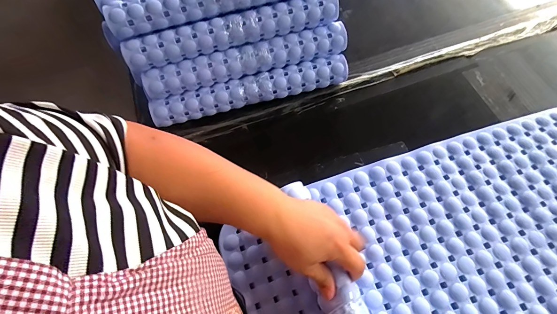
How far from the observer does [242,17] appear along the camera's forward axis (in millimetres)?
500

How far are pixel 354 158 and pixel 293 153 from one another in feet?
0.355

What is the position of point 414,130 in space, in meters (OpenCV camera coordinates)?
(0.248, -0.048, 0.543)

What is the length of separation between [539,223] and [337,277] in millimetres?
325

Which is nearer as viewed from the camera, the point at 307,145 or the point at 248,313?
the point at 248,313

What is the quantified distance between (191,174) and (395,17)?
0.605 meters

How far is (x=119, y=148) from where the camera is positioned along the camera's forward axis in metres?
0.315

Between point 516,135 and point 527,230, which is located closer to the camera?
point 527,230

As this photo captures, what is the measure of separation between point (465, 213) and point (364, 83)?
0.976 ft

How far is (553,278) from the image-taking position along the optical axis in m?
0.410

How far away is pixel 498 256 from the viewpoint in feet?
1.390

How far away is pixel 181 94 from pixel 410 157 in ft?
1.358

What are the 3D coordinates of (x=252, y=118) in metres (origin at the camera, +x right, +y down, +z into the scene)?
(-0.049, -0.074, 0.575)

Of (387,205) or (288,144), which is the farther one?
(288,144)

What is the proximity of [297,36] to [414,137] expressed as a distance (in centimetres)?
28.0

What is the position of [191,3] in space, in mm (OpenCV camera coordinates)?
(-138, -243, 471)

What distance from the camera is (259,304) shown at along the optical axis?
416mm

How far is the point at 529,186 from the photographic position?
18.27 inches

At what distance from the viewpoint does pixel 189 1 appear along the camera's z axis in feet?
1.546

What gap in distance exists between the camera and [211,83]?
54.3cm

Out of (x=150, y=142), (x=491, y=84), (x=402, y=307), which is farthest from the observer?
(x=491, y=84)

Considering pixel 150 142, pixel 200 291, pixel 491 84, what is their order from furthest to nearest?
pixel 491 84 > pixel 150 142 > pixel 200 291

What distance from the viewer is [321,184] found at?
48.0cm
